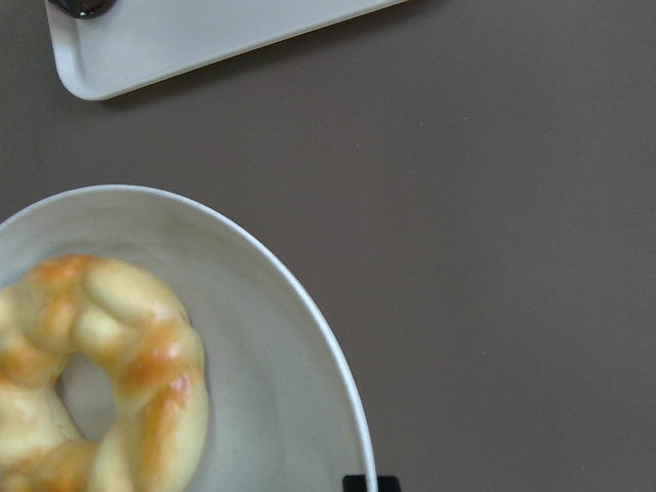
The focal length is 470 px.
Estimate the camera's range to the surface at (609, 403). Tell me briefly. Maybe 273 mm.
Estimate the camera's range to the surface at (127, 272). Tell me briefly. Maybe 180 mm.
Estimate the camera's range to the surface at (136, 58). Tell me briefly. Maybe 349 mm.
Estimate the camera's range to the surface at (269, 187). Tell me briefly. Maybe 326 mm.
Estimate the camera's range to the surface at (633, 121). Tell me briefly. Maybe 264 mm.
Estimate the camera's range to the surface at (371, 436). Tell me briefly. Maybe 313 mm.
